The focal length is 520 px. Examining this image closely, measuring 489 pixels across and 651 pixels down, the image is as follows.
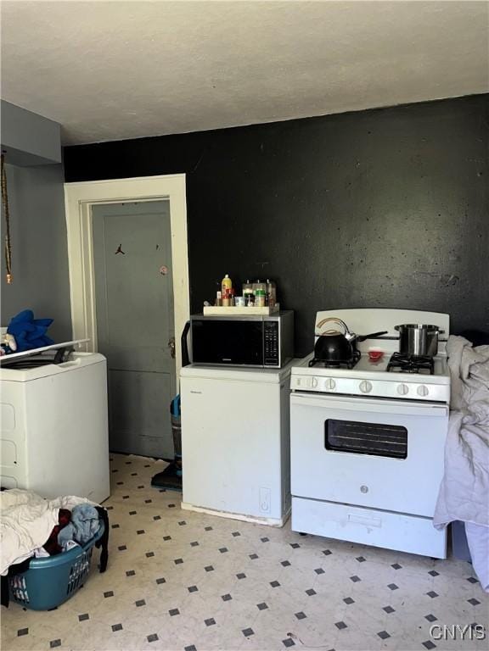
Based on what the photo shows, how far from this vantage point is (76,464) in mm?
2842

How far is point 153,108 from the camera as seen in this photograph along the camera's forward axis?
281 cm

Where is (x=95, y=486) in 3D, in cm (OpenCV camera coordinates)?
(-86, 93, 302)

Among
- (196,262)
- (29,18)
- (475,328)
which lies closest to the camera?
(29,18)

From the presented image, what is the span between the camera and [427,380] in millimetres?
2354

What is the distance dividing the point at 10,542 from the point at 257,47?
218 cm

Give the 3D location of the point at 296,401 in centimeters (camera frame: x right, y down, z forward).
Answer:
(26, 38, 260)

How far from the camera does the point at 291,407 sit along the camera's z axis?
8.61 feet

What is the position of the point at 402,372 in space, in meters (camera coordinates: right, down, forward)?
(0.74, 0.22, 2.45)

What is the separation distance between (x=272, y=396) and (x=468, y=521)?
1.07 metres

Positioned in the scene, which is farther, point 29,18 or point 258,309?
point 258,309

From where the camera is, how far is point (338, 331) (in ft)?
9.42

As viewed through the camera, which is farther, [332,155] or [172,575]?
[332,155]

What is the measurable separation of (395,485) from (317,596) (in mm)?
604

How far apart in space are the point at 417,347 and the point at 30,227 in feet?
7.97

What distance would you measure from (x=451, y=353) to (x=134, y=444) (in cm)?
236

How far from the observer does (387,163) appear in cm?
293

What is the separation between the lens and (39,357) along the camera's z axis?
2.89 metres

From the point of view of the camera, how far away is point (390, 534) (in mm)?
2475

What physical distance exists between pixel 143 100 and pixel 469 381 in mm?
2148

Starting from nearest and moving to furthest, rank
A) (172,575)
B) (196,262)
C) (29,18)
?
(29,18), (172,575), (196,262)

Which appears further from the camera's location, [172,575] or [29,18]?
[172,575]
